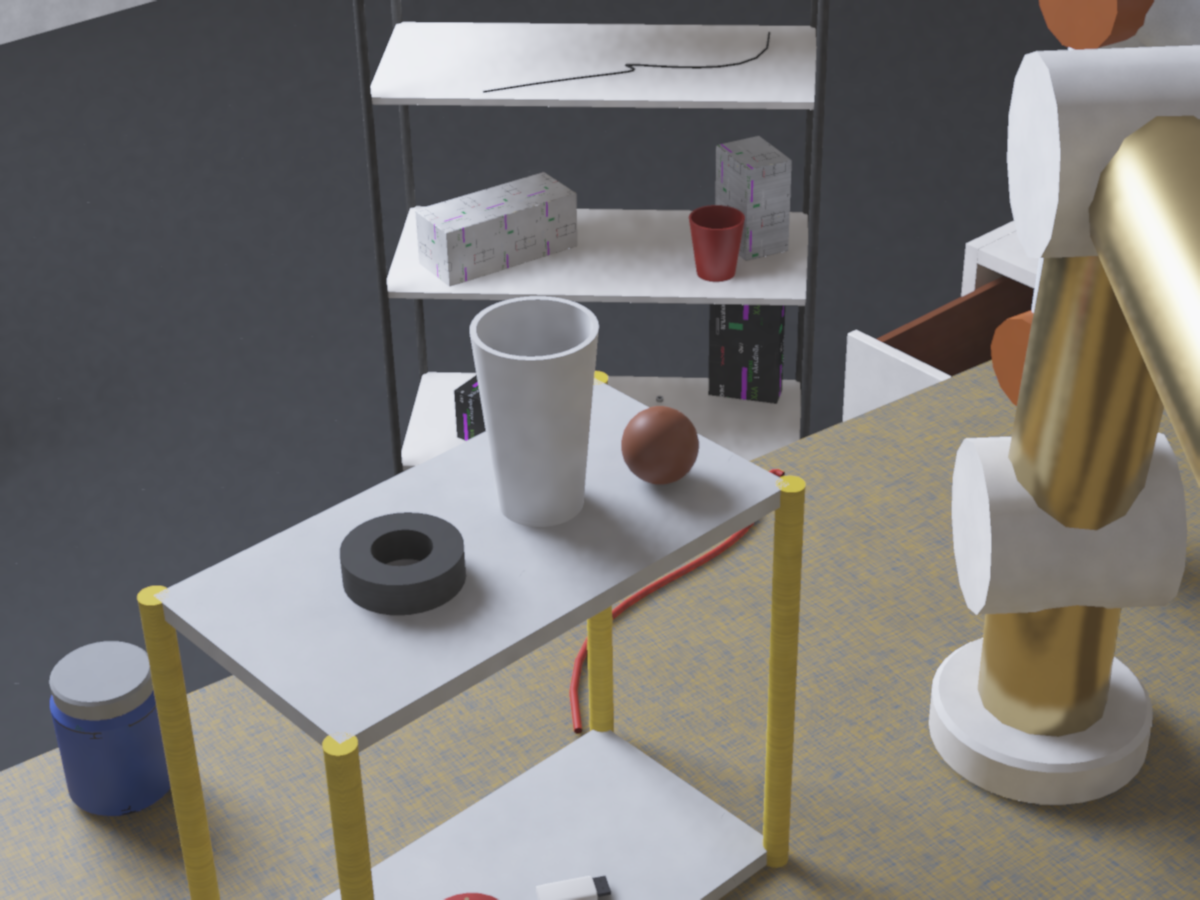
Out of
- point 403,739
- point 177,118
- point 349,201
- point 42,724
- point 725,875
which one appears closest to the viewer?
point 725,875

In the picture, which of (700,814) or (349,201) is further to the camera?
(349,201)

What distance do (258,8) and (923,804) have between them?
3.754 meters

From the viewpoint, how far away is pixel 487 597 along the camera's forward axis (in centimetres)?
102.5

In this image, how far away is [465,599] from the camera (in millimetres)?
1024

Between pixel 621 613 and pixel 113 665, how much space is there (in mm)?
377

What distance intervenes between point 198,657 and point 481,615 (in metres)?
1.744

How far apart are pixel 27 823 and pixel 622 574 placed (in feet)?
1.610

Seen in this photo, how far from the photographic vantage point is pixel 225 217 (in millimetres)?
3781

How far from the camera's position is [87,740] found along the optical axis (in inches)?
49.60

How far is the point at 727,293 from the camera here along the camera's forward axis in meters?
2.430

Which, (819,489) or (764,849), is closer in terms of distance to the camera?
(764,849)

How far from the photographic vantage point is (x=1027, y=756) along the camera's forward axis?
1.283m

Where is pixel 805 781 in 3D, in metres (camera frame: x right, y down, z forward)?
(0.134, 0.216, 1.318)

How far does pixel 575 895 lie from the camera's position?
47.64 inches

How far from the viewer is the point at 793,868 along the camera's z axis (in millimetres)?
1252

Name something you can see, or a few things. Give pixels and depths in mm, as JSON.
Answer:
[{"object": "plug", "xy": [575, 889], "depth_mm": 1214}, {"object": "jar", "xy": [108, 729], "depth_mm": 1256}]

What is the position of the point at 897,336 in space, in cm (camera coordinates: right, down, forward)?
(30.3, -11.6, 205.8)
